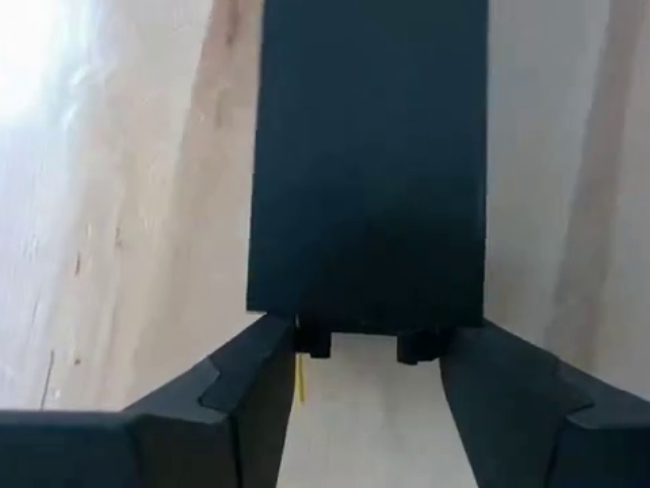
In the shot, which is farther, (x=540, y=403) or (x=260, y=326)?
(x=260, y=326)

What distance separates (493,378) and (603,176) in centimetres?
10.1

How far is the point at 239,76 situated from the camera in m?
0.16

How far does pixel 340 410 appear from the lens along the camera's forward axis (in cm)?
14.7

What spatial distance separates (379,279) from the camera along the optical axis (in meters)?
0.09

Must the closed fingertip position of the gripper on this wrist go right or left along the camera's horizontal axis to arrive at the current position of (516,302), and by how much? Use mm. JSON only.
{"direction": "right", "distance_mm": 53}

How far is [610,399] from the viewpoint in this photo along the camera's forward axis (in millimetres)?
61

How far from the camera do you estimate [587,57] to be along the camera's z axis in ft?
0.48

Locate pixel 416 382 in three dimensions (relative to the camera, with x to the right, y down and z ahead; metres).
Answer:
(0.030, 0.046, 0.145)

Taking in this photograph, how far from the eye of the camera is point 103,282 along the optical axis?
0.16 m

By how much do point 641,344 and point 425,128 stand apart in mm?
106

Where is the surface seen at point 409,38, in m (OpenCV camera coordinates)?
(0.018, -0.045, 0.095)

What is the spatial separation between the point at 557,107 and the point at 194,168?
128mm

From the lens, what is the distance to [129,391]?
0.517ft

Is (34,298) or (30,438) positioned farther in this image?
(34,298)

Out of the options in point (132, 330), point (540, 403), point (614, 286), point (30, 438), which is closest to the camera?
point (30, 438)

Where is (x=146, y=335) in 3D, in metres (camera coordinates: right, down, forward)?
(-0.065, 0.033, 0.158)

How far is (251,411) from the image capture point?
0.07 m

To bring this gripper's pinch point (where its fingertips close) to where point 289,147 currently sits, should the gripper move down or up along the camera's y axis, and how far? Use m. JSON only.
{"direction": "up", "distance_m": 0.041}

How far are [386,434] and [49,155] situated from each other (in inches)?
6.42

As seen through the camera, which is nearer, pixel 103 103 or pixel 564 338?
pixel 564 338

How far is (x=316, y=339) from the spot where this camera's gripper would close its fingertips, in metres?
0.02

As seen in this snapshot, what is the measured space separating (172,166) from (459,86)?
109mm

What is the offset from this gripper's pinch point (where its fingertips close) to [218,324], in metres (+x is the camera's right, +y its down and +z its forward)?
(-0.048, 0.009, 0.046)

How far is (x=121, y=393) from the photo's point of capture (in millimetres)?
158

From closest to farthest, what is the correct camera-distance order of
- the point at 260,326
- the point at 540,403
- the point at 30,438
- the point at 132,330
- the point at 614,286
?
the point at 30,438, the point at 540,403, the point at 260,326, the point at 614,286, the point at 132,330

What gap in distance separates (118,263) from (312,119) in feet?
0.34
